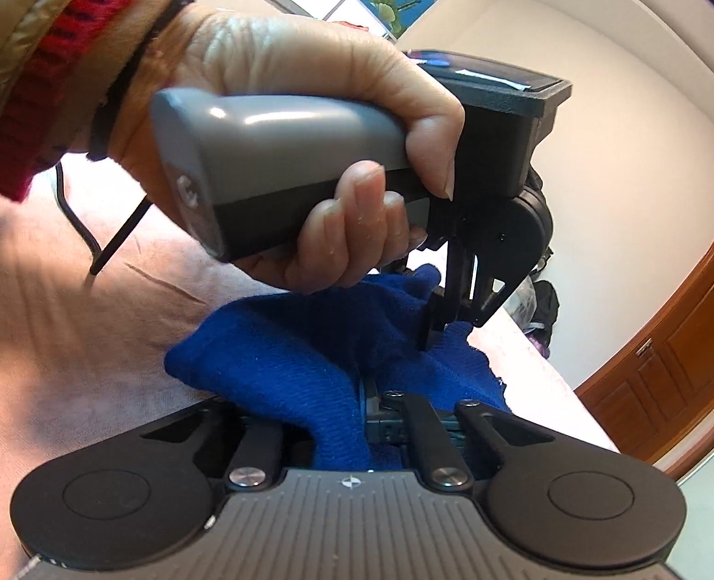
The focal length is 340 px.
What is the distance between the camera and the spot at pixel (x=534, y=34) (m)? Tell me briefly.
Maybe 2.01 meters.

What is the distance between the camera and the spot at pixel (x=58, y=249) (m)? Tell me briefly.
Maybe 0.12 meters.

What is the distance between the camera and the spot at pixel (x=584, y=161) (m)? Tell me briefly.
Maybe 1.91 meters.

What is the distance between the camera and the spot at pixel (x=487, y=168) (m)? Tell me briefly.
Maybe 0.13 meters.

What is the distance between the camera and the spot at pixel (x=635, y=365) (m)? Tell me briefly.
Maybe 1.67 meters.

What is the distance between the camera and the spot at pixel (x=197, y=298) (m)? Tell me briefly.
Maybe 0.17 meters.

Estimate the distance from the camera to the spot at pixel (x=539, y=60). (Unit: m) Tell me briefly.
2.02 meters, roughly.

